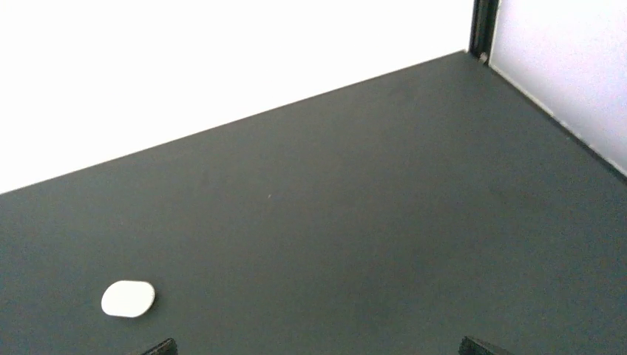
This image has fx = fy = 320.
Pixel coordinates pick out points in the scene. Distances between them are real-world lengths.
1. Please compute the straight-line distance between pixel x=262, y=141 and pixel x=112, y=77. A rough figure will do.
11 inches
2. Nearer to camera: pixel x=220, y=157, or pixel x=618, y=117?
pixel x=618, y=117
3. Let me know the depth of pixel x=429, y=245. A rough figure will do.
14 inches
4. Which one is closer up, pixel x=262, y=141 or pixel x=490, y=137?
pixel x=490, y=137
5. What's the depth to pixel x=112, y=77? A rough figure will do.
22 inches
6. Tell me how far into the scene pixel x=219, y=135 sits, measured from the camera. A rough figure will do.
23 inches
